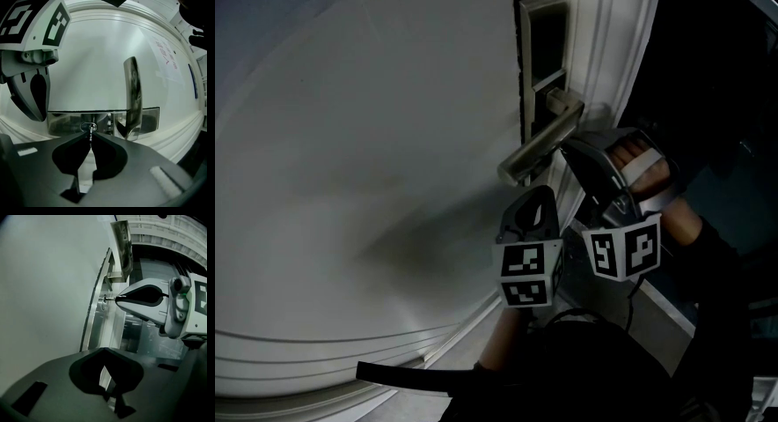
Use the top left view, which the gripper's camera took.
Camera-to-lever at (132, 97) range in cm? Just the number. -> 8.6
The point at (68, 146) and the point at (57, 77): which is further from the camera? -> point at (57, 77)
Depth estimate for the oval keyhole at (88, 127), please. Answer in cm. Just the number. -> 13.0
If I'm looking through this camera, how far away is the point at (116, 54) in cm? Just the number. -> 14.8
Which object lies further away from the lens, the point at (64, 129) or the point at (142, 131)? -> point at (142, 131)
